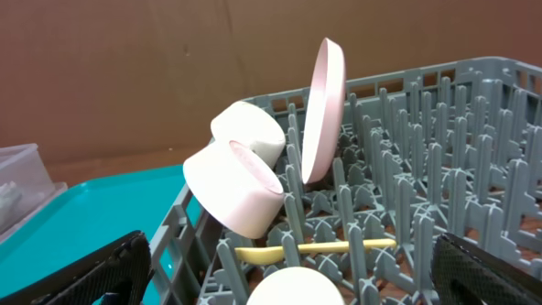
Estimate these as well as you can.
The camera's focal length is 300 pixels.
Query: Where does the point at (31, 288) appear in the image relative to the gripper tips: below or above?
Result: below
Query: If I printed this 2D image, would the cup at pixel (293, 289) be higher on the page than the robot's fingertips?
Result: no
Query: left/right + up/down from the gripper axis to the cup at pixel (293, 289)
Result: right by 0.2 centimetres, down by 7.5 centimetres
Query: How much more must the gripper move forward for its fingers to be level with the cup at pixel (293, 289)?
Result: 4.4 centimetres
